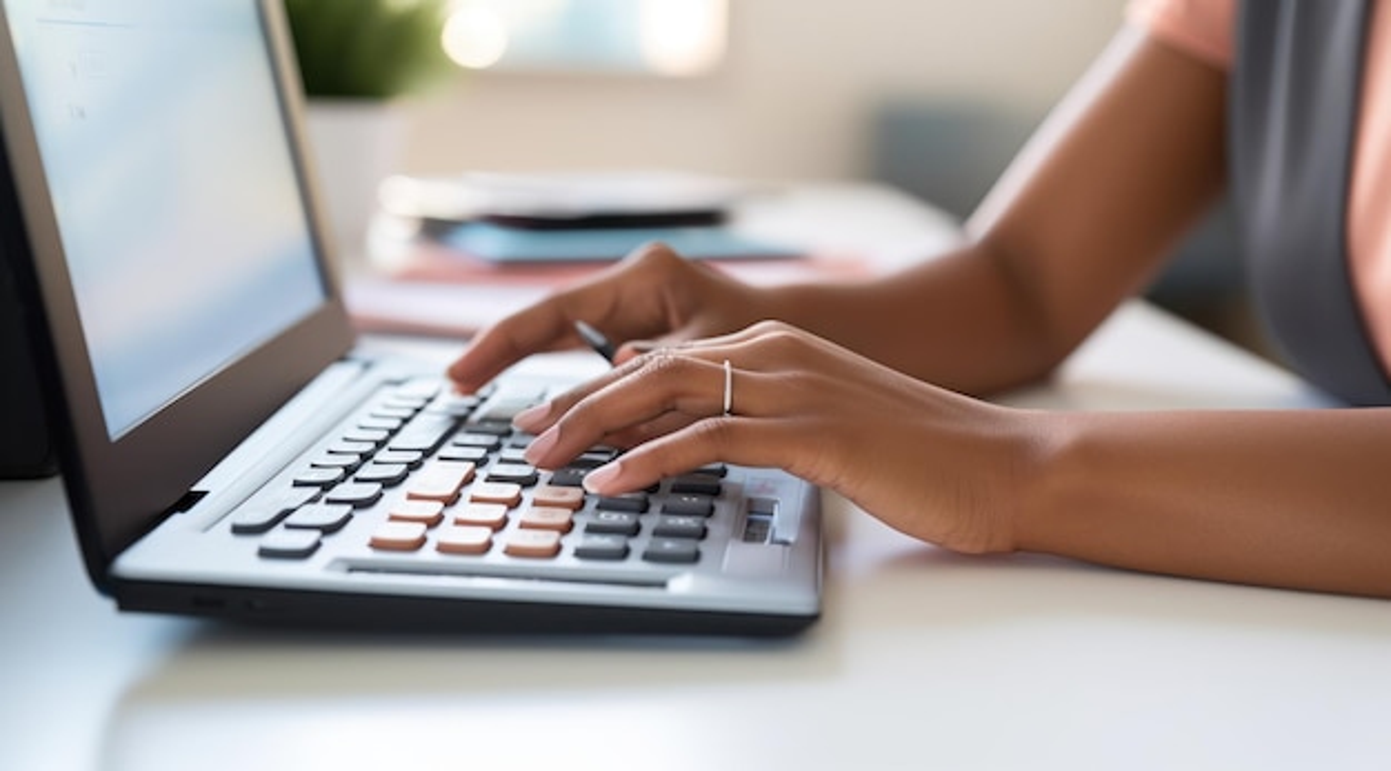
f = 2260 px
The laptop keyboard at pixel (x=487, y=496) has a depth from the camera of 68.8 cm.
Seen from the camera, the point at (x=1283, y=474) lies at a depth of 70.6 cm.
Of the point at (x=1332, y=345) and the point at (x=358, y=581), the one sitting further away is the point at (x=1332, y=345).
